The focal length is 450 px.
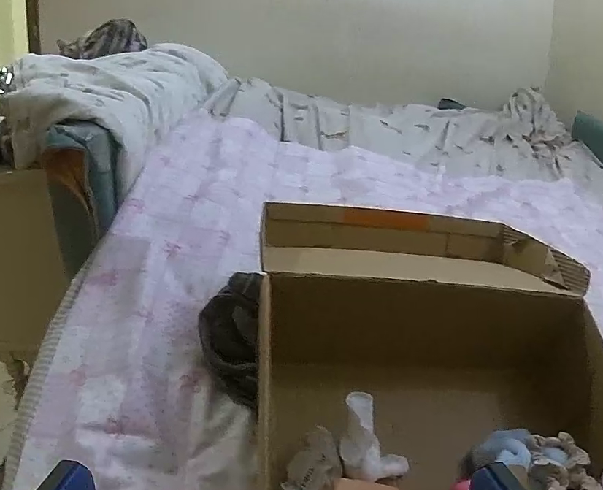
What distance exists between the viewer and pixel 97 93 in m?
0.582

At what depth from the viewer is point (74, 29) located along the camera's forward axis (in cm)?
146.9

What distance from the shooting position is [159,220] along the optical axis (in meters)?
0.573

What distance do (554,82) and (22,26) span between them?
3871 millimetres

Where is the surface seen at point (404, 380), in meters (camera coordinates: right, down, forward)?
(0.094, 0.119, 0.382)

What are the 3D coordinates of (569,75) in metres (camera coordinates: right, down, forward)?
(1.099, -0.757, 1.543)

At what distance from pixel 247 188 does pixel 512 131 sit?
120.7 centimetres

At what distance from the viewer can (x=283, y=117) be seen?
111.9 centimetres

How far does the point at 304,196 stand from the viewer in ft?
2.711

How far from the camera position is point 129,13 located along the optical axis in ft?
4.856

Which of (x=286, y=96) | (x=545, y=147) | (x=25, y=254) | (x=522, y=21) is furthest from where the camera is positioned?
(x=522, y=21)

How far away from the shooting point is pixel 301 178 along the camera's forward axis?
89.4 centimetres

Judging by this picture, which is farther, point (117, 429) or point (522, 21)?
point (522, 21)

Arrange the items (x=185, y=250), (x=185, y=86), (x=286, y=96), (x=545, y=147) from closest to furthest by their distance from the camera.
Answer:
(x=185, y=250)
(x=185, y=86)
(x=286, y=96)
(x=545, y=147)

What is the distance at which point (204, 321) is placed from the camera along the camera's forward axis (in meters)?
0.409

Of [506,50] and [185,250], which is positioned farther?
[506,50]

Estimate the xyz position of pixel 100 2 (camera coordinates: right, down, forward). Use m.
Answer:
(-0.743, -0.980, 1.441)

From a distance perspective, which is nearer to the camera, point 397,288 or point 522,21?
point 397,288

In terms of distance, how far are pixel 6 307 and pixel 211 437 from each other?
784mm

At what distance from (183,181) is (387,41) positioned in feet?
4.331

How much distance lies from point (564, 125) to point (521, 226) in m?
1.121

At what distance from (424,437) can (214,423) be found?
0.585ft

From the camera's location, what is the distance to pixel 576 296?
34.5cm
